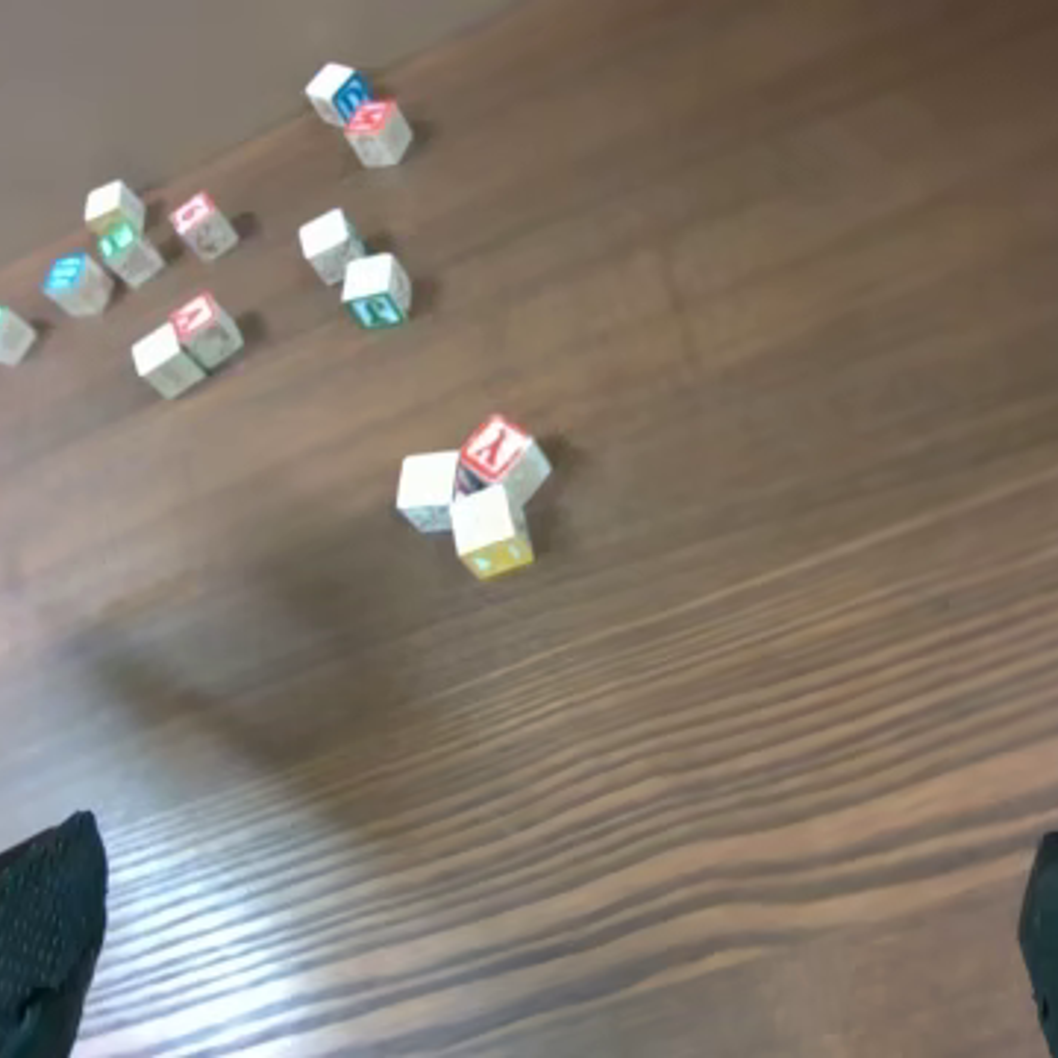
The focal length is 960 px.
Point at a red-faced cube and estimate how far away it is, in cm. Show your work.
Pixel: (504, 459)
Edges: (464, 443), (533, 489)
Apparent size = √((533 - 464)² + (489 - 443)²) = 83 px
Real size ≈ 4.1 cm
Depth = focal length × real size / apparent size = 960 × 4.1 / 83 = 47.4 cm
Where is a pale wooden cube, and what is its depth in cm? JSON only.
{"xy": [380, 136], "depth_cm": 64.0}
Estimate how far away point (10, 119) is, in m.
0.677
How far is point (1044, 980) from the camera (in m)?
0.091
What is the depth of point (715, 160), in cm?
55.7
